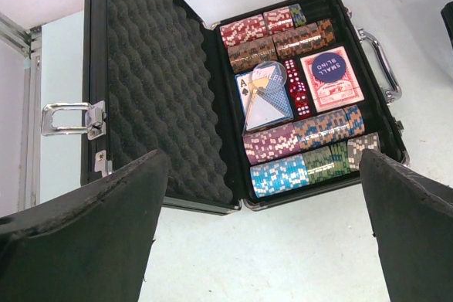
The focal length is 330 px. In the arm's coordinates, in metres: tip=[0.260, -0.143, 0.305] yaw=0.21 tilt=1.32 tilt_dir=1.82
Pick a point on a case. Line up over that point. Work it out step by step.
Case: at (161, 104)
Where the gripper would land: (305, 231)
Error right in the image ≈ -0.130 m
Error up in the image ≈ 0.110 m
Image right, in the arm's axes = (cos(yaw), sin(yaw)) = (cos(0.21), sin(0.21)) = (0.978, 0.208)
Image up, in the arm's axes = (-sin(yaw), cos(yaw)) = (-0.208, 0.978)
Move = error right * image right + error up * image up = -0.130 * (0.978, 0.208) + 0.110 * (-0.208, 0.978) = (-0.150, 0.081) m
Goal = tip + move = (0.260, -0.143) + (-0.150, 0.081) = (0.110, -0.062) m
Distance to move = sqrt((-0.150)^2 + 0.081^2) = 0.170 m
Lined up before moving (within 0.02 m)? 0.170 >= 0.02, so no
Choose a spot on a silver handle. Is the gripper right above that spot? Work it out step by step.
Silver handle: at (393, 93)
Where the gripper would land: (305, 231)
Error right in the image ≈ 0.133 m
Error up in the image ≈ 0.178 m
Image right, in the arm's axes = (cos(yaw), sin(yaw)) = (cos(0.21), sin(0.21)) = (0.978, 0.208)
Image up, in the arm's axes = (-sin(yaw), cos(yaw)) = (-0.208, 0.978)
Move = error right * image right + error up * image up = 0.133 * (0.978, 0.208) + 0.178 * (-0.208, 0.978) = (0.093, 0.202) m
Goal = tip + move = (0.260, -0.143) + (0.093, 0.202) = (0.353, 0.059) m
Distance to move = sqrt(0.093^2 + 0.202^2) = 0.222 m
Lined up (within 0.02 m)? 0.222 >= 0.02, so no
